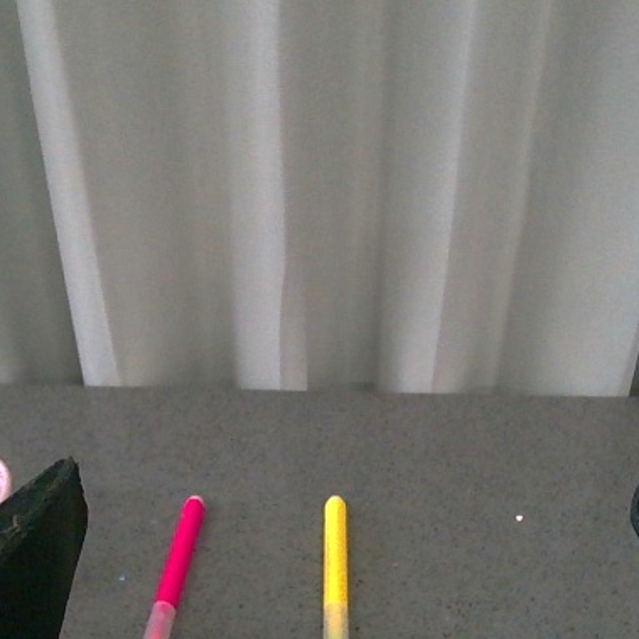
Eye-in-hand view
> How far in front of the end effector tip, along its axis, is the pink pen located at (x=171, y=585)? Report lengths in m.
0.217 m
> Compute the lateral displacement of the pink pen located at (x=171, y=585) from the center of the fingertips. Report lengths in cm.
Left: 8.8 cm
